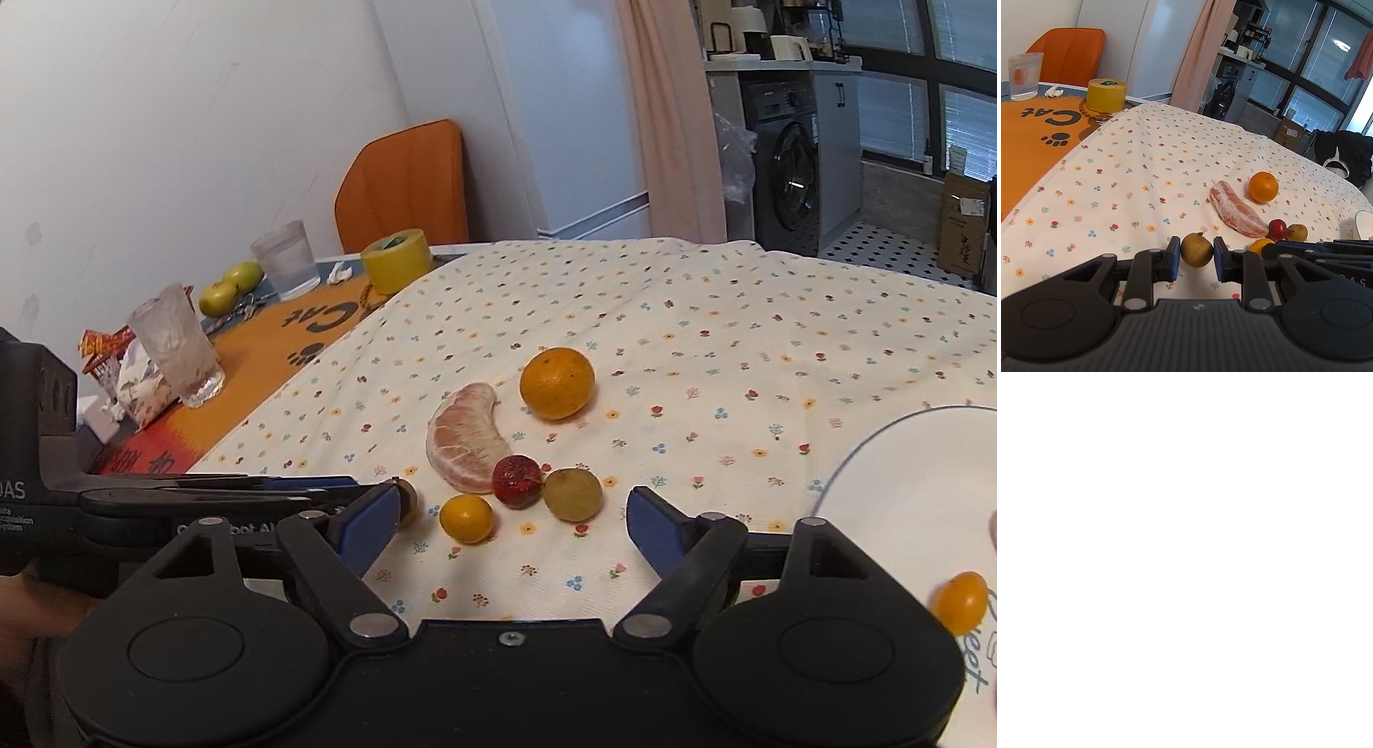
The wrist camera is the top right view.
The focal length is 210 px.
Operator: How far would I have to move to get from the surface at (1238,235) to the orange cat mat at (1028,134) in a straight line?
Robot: Estimated: 0.332 m.
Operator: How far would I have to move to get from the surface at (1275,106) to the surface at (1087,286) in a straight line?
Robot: Estimated: 2.956 m.
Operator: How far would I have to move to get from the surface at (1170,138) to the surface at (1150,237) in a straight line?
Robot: Estimated: 0.208 m.
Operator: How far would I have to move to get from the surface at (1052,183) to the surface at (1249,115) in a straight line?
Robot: Estimated: 2.822 m.
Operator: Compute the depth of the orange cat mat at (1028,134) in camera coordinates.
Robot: Roughly 0.255 m from the viewpoint.
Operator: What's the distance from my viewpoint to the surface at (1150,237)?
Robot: About 0.179 m.
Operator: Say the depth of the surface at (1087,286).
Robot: I'd say 0.064 m.
